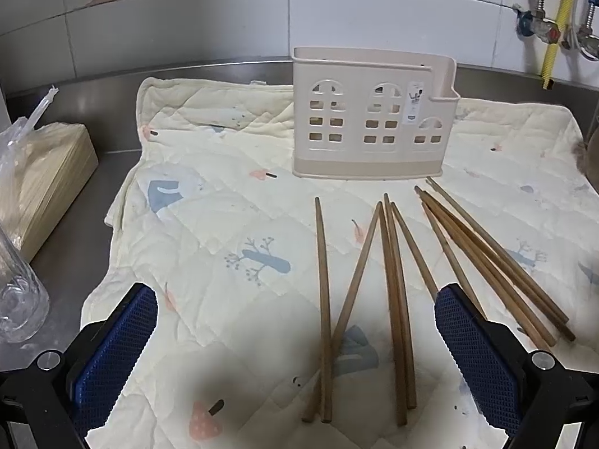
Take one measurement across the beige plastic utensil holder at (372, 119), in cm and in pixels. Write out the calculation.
Actual size ≈ 15.8 cm
Edges: (372, 180), (377, 49)
Apparent size = √((377 − 372)² + (180 − 49)²) = 131 px
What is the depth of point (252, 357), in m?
0.229
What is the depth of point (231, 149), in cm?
44.6
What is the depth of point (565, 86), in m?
0.476
